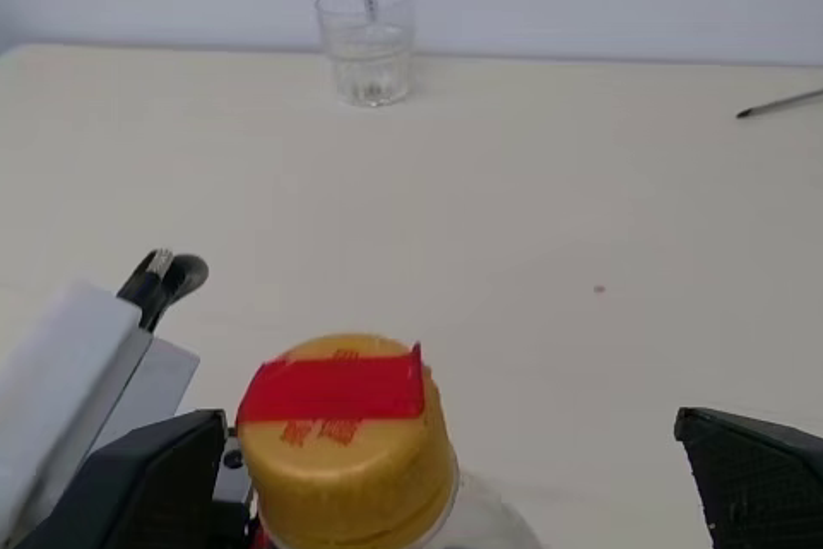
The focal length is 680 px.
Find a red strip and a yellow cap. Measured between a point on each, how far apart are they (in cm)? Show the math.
Red strip: at (341, 387), depth ≈ 9.3 cm
Yellow cap: at (351, 489), depth ≈ 8.3 cm
Difference across the image ≈ 1.2 cm
Depth difference = 9.3 - 8.3 = 1.0 cm
Straight-line distance = √(difference across the image² + depth difference²) = √(1.2² + 1.0²) = 1.6 cm
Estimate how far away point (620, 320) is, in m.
0.339
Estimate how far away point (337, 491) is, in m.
0.083
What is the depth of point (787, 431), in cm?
8.4
